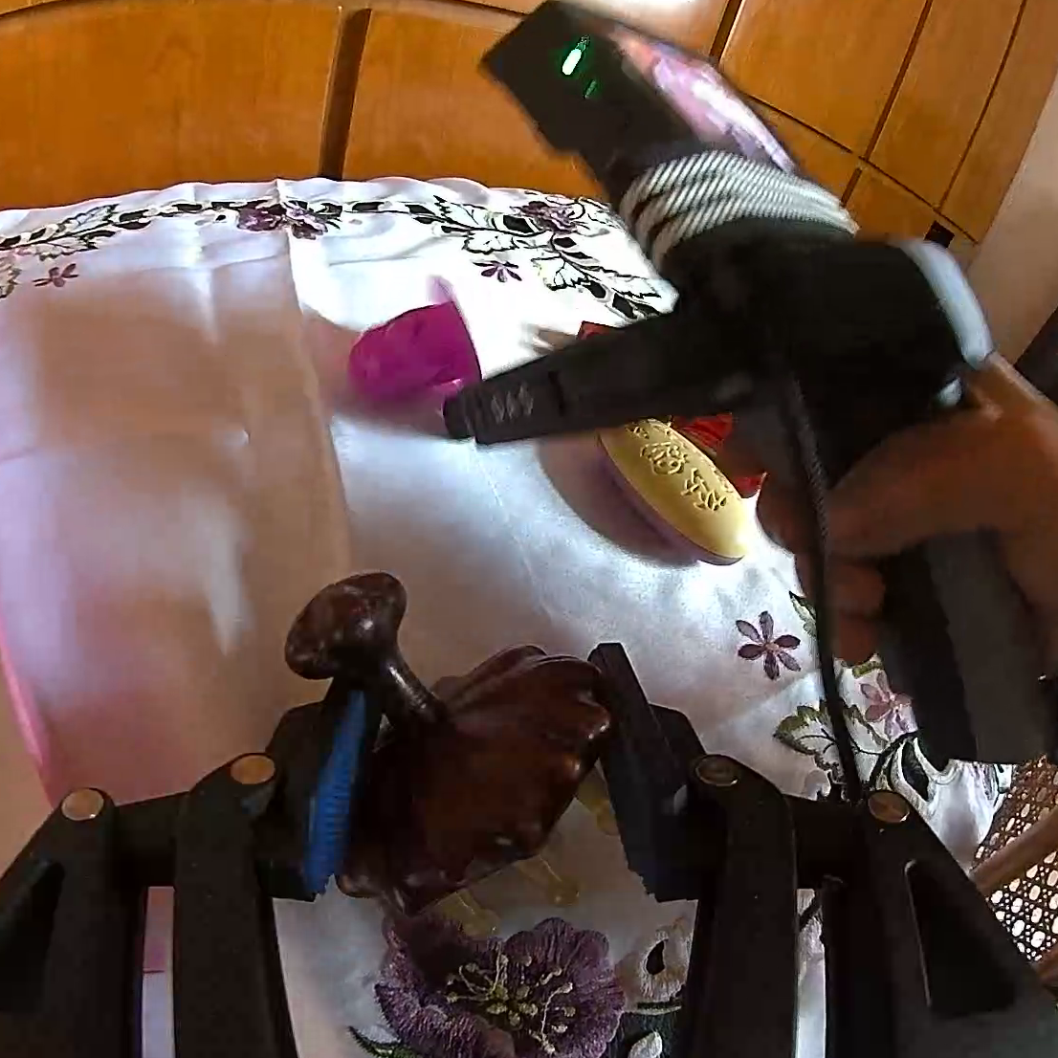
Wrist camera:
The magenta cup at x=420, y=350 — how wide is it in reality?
3.1 cm
